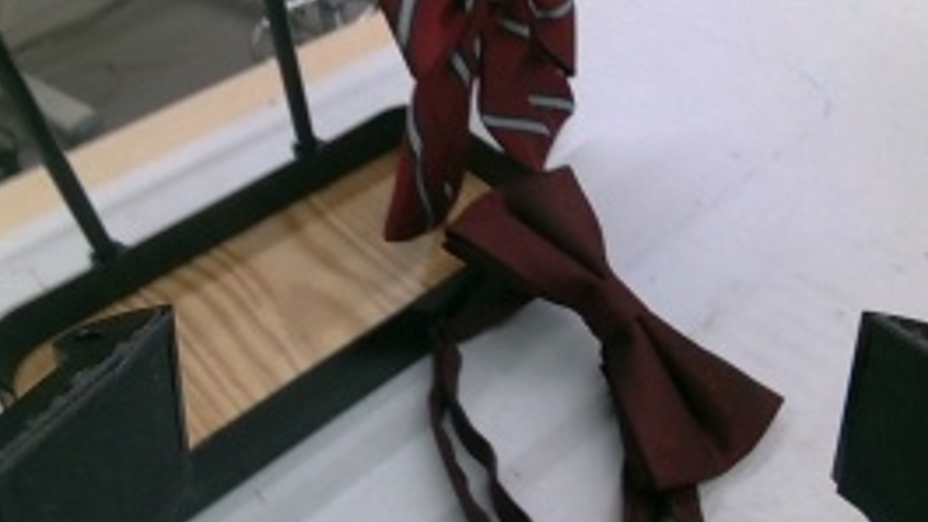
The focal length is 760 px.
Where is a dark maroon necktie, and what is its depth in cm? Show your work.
Pixel: (695, 411)
Edge pixels: (467, 516), (670, 328)
Size in the image = sqrt((670 - 467)**2 + (516 - 328)**2) = 277 px
Actual size ~ 8.7 cm
Depth = focal length * actual size / size in the image = 760 * 8.7 / 277 = 23.9 cm
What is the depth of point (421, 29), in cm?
22.9
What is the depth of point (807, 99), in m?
0.36
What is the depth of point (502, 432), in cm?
25.2
